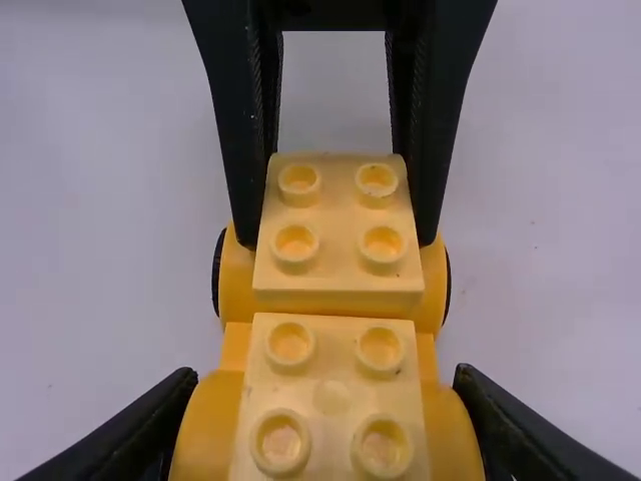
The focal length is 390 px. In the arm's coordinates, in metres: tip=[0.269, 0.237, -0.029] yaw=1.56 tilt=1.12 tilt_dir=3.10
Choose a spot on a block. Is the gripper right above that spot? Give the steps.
Block: at (333, 401)
Where the gripper would land: (324, 389)
Offset right in the picture ≈ 0.000 m
Offset up in the picture ≈ -0.011 m
Picture right, in the arm's axes = (cos(yaw), sin(yaw)) = (cos(1.56), sin(1.56)) = (0.011, 1.000)
Picture up, in the arm's axes = (-sin(yaw), cos(yaw)) = (-1.000, 0.011)
Move = offset right · picture right + offset up · picture up = 0.000 · (0.011, 1.000) + (-0.011) · (-1.000, 0.011) = (0.011, 0.000) m
Goal = tip + move = (0.269, 0.237) + (0.011, 0.000) = (0.280, 0.237) m
Distance to move = √(0.011² + 0.000²) = 0.011 m
Lined up (within 0.02 m)? 0.011 < 0.02, so yes
